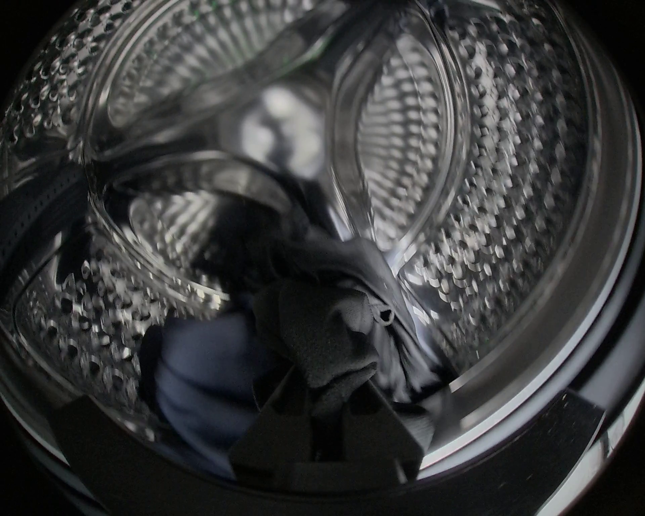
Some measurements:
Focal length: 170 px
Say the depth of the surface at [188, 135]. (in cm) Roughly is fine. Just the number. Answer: 12
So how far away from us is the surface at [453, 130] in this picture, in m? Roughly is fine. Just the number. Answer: 0.18
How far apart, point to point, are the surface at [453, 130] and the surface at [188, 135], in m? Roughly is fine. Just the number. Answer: 0.33
